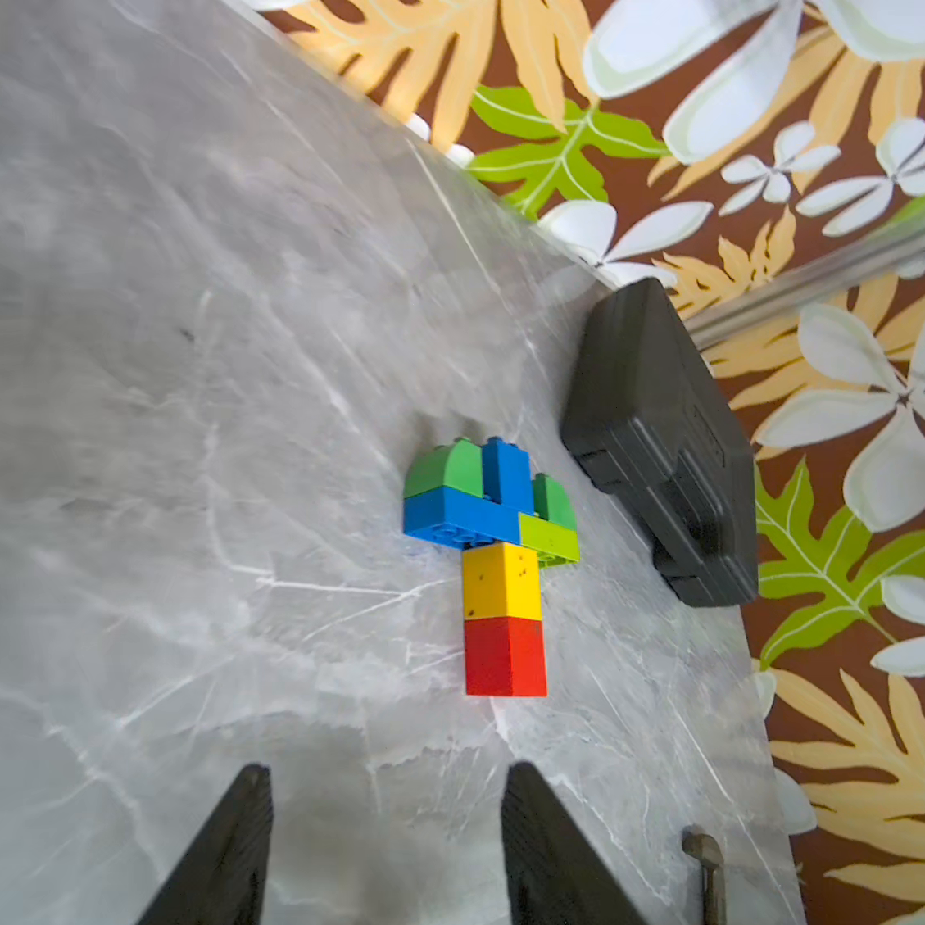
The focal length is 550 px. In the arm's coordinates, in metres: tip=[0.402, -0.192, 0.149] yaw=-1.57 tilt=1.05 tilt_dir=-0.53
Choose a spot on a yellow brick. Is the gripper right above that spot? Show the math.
Yellow brick: pixel (501, 588)
Where the gripper would land: (123, 760)
Gap right in the picture ≈ 0.178 m
Gap up in the picture ≈ 0.076 m
Picture right, in the arm's axes = (cos(yaw), sin(yaw)) = (cos(-1.57), sin(-1.57)) = (0.001, -1.000)
Picture up, in the arm's axes = (-sin(yaw), cos(yaw)) = (1.000, 0.001)
Move = gap right · picture right + gap up · picture up = 0.178 · (0.001, -1.000) + 0.076 · (1.000, 0.001) = (0.076, -0.178) m
New position = tip + move = (0.402, -0.192) + (0.076, -0.178) = (0.478, -0.370) m
Distance to move = √(0.076² + (-0.178)²) = 0.194 m
Lined up (within 0.02 m)? 0.194 ≥ 0.02, so no
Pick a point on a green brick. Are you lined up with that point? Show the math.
Green brick: pixel (452, 465)
Where the gripper would land: (123, 760)
Gap right in the picture ≈ 0.136 m
Gap up in the picture ≈ 0.131 m
Picture right, in the arm's axes = (cos(yaw), sin(yaw)) = (cos(-1.57), sin(-1.57)) = (0.001, -1.000)
Picture up, in the arm's axes = (-sin(yaw), cos(yaw)) = (1.000, 0.001)
Move = gap right · picture right + gap up · picture up = 0.136 · (0.001, -1.000) + 0.131 · (1.000, 0.001) = (0.131, -0.136) m
New position = tip + move = (0.402, -0.192) + (0.131, -0.136) = (0.533, -0.328) m
Distance to move = √(0.131² + (-0.136)²) = 0.189 m
Lined up (within 0.02 m)? 0.189 ≥ 0.02, so no
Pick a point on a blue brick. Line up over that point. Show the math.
Blue brick: pixel (507, 462)
Where the gripper would land: (123, 760)
Gap right in the picture ≈ 0.184 m
Gap up in the picture ≈ 0.146 m
Picture right, in the arm's axes = (cos(yaw), sin(yaw)) = (cos(-1.57), sin(-1.57)) = (0.001, -1.000)
Picture up, in the arm's axes = (-sin(yaw), cos(yaw)) = (1.000, 0.001)
Move = gap right · picture right + gap up · picture up = 0.184 · (0.001, -1.000) + 0.146 · (1.000, 0.001) = (0.146, -0.184) m
New position = tip + move = (0.402, -0.192) + (0.146, -0.184) = (0.548, -0.376) m
Distance to move = √(0.146² + (-0.184)²) = 0.235 m
Lined up before the move (within 0.02 m)? 0.235 ≥ 0.02, so no
